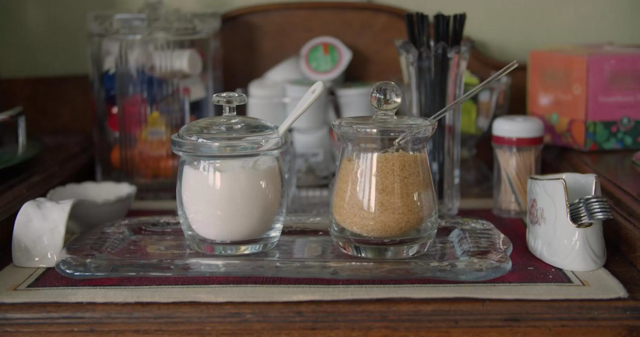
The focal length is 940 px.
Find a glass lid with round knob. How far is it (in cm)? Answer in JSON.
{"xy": [228, 133], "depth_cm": 71.3}
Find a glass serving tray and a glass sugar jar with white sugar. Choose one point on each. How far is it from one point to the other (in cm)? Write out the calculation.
Glass serving tray: at (286, 257), depth ≈ 72.0 cm
Glass sugar jar with white sugar: at (231, 182), depth ≈ 70.9 cm
Difference in the image plane ≈ 7.1 cm
Depth difference = 72.0 − 70.9 = 1.1 cm
Total distance = √(difference in the image plane² + depth difference²) = √(7.1² + 1.1²) = 7.2 cm
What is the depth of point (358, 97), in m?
0.93
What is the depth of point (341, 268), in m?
0.70
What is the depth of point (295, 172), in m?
0.94
